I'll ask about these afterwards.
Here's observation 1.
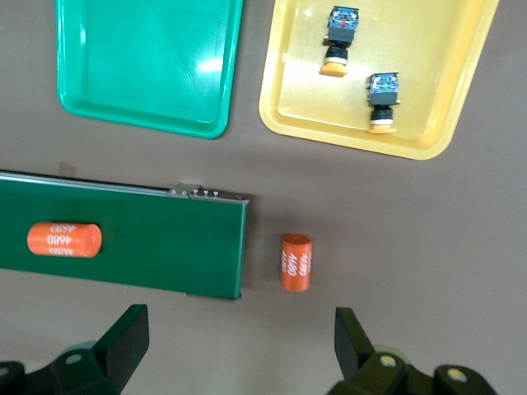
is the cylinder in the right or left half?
Left.
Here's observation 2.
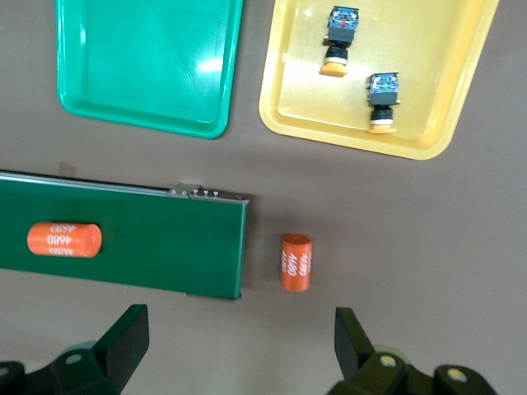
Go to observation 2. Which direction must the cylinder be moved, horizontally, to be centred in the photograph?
Right.
